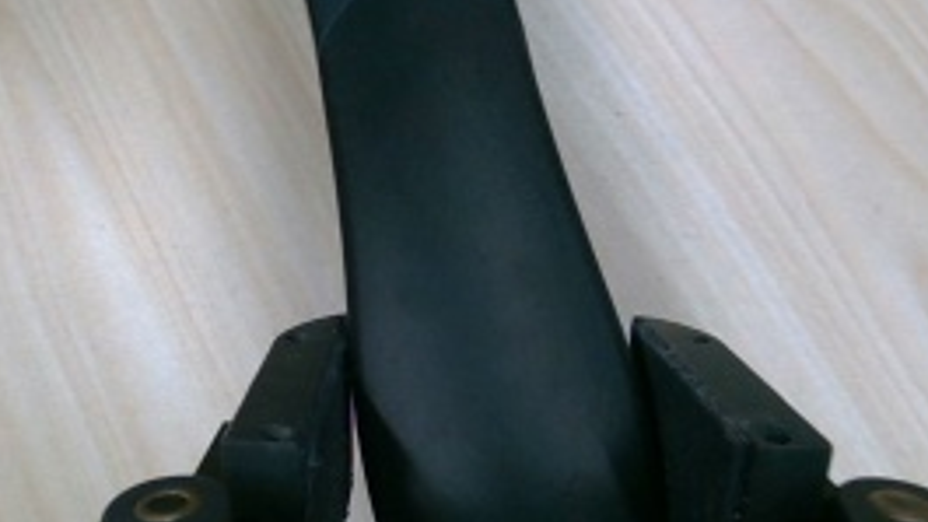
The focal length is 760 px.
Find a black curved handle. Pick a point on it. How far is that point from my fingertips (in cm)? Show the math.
Where the fingertips would meet: pixel (485, 390), depth ≈ 11.2 cm
Black curved handle: pixel (513, 481), depth ≈ 8.8 cm
Forward = object depth - fingertip depth = 8.8 - 11.2 = -2.4 cm
Right of the fingertips ≈ 0.1 cm
Down from the fingertips ≈ 0.9 cm
Straight-line distance = sqrt(forward^2 + right^2 + down^2) = sqrt((-2.4)^2 + 0.1^2 + 0.9^2) = 2.6 cm
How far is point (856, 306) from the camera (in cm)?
18.2
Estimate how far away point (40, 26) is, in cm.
21.3
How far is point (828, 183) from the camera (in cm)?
18.7
